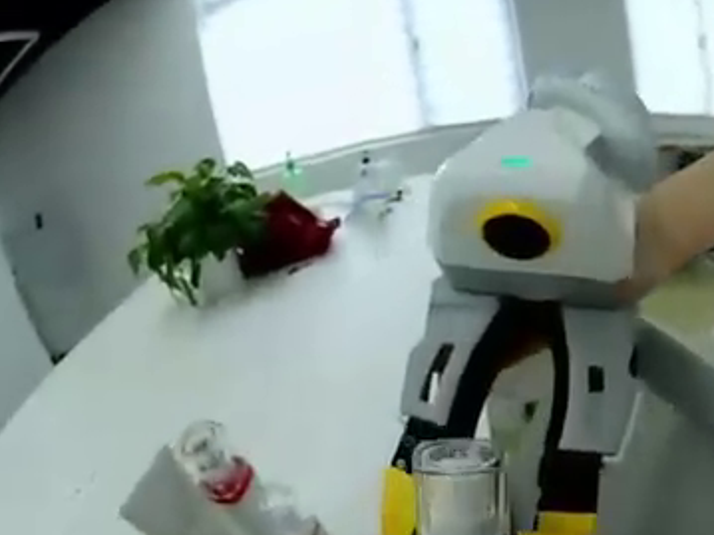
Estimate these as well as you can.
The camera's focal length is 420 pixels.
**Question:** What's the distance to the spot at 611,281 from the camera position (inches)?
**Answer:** 5.1 in

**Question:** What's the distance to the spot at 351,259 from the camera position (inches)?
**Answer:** 40.7 in

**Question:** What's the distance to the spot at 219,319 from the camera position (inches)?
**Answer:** 36.2 in

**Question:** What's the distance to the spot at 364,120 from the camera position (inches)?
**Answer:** 91.9 in

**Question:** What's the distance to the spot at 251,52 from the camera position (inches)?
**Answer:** 88.2 in

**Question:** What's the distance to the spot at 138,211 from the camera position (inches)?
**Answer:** 102.1 in

